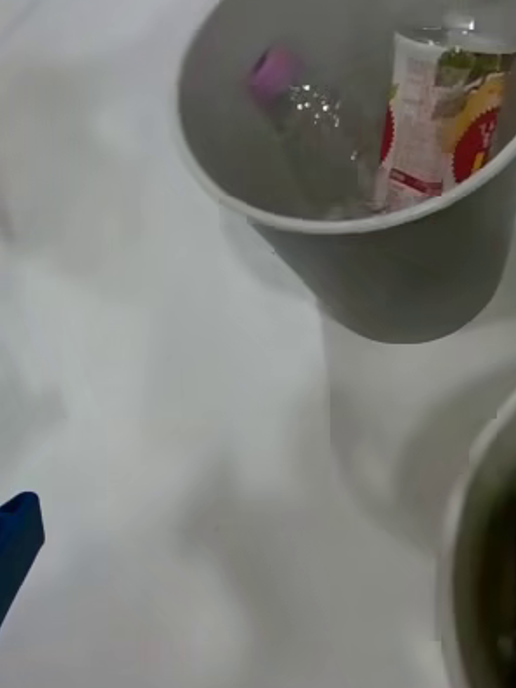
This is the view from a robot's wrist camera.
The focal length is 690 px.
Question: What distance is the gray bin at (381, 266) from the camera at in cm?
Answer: 36.0 centimetres

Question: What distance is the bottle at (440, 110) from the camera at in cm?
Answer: 35.1 centimetres

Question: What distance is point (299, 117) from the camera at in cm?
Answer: 43.4 centimetres

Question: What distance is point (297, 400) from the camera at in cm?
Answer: 53.1 centimetres

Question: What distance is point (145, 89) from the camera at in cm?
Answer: 70.0 centimetres

